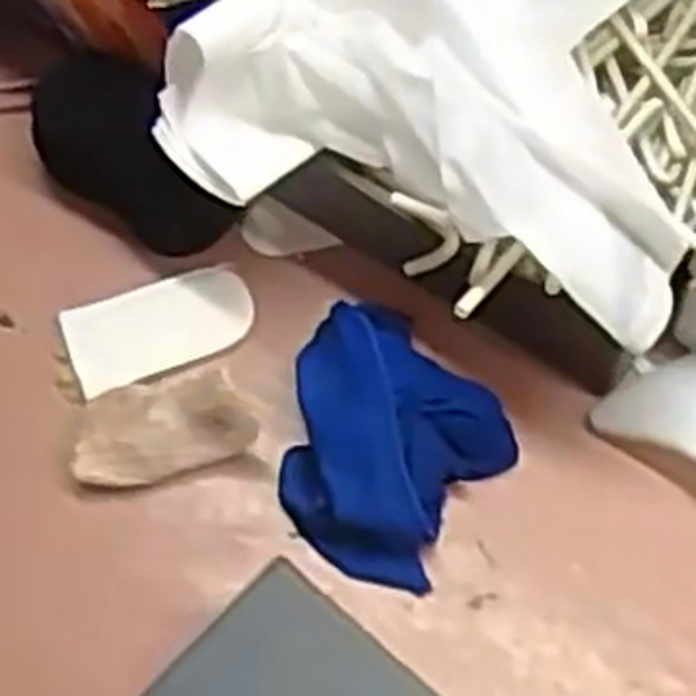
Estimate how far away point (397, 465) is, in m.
0.679
